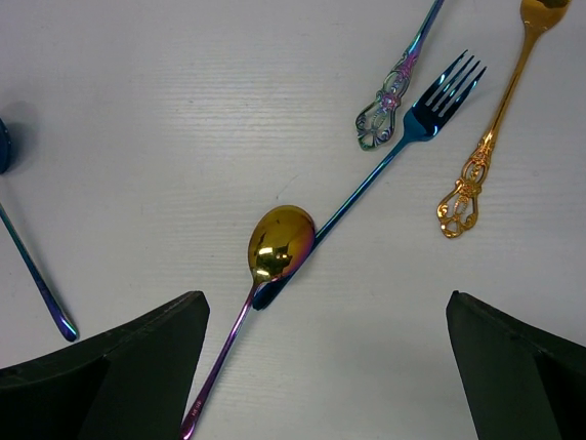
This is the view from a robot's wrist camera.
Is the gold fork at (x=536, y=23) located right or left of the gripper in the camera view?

right

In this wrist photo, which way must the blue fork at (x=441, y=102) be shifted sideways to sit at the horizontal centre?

left

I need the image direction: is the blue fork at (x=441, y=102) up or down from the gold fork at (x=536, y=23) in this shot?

down

